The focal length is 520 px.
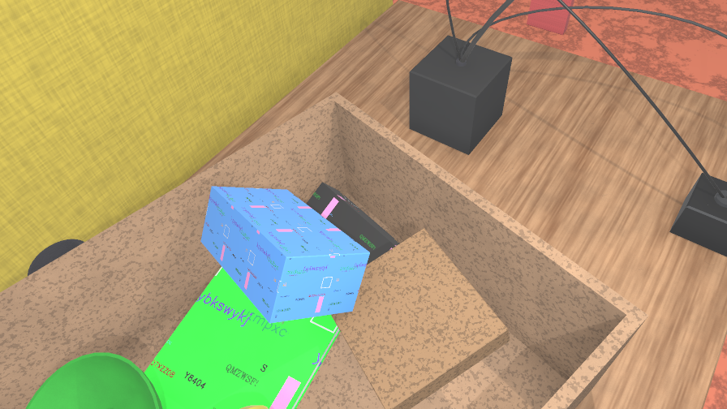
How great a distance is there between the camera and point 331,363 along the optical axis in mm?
586

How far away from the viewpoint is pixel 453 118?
0.743 metres

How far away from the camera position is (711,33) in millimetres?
2342

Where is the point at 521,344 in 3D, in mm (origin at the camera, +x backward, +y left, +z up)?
(-585, -177, -157)

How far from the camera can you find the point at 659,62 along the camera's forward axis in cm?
223.8

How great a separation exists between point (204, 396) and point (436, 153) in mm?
464

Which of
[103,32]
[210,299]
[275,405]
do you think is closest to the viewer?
[275,405]

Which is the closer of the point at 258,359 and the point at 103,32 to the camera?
the point at 258,359

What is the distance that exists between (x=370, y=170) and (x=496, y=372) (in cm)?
27.3

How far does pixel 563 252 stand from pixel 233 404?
43.0 centimetres

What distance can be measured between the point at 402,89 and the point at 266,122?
235 millimetres

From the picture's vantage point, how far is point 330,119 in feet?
2.055

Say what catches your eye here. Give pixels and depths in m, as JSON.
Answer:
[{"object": "box", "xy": [282, 253], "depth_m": 0.418}]

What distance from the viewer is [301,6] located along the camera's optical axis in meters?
0.864

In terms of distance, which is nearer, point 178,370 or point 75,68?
point 178,370

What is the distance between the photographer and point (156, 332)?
2.049 ft

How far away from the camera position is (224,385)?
0.504 metres

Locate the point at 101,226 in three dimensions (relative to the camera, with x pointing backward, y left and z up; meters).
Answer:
(-0.718, 0.361, -0.030)
